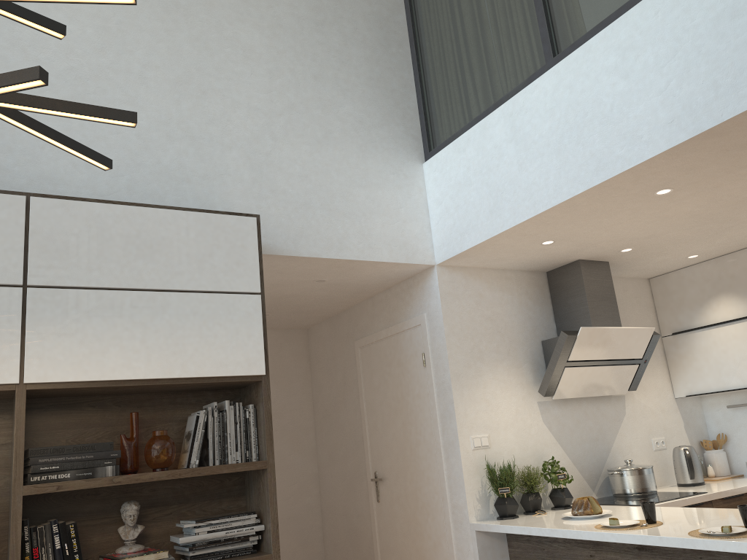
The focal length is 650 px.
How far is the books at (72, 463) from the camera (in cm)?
267.2
